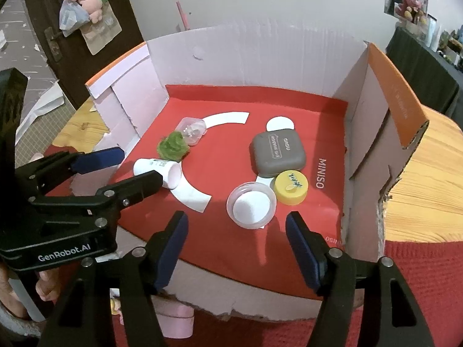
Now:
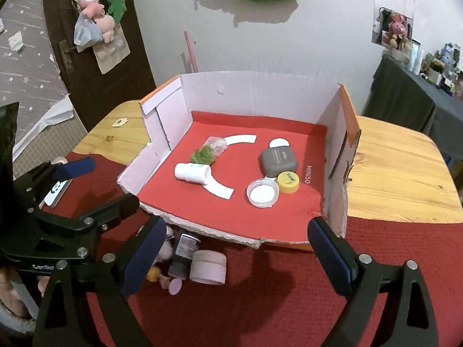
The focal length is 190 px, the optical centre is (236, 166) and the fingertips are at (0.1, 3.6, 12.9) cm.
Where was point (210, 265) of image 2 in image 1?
[168, 320]
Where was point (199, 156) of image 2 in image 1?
[165, 148]
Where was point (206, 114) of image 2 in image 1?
[183, 88]
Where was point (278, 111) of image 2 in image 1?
[277, 79]
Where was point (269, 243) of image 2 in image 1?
[244, 318]
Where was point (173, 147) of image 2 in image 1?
[143, 133]
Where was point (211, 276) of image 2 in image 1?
[172, 333]
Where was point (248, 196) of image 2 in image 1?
[231, 208]
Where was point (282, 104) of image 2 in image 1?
[282, 69]
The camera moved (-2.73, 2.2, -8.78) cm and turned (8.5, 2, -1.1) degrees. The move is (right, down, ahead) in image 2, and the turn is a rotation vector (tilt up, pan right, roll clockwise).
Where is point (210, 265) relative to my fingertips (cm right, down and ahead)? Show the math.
Same point in image 1: (168, 320)
Lens distortion: too large to triangulate
Depth ≈ 16.1 cm
Right of the camera ≈ -2.5 cm
Down from the camera ≈ 9.5 cm
From the fingertips = (right, down, depth) - fingertips = (-2.5, 9.5, 16.1) - (0.1, 3.6, 12.9) = (-2.6, 5.9, 3.2) cm
Between the fingers? no
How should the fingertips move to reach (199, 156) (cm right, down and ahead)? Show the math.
Same point in image 1: (165, 148)
Lens distortion: too large to triangulate
Depth ≈ 27.6 cm
Right of the camera = (x - centre x) * depth / focal length = (199 - 236) * 27.6 / 190 = -5.4 cm
Down from the camera = (y - centre y) * depth / focal length = (156 - 166) * 27.6 / 190 = -1.5 cm
From the fingertips = (right, down, depth) - fingertips = (-5.4, -1.5, 27.6) - (0.1, 3.6, 12.9) = (-5.5, -5.1, 14.7) cm
Between the fingers? no
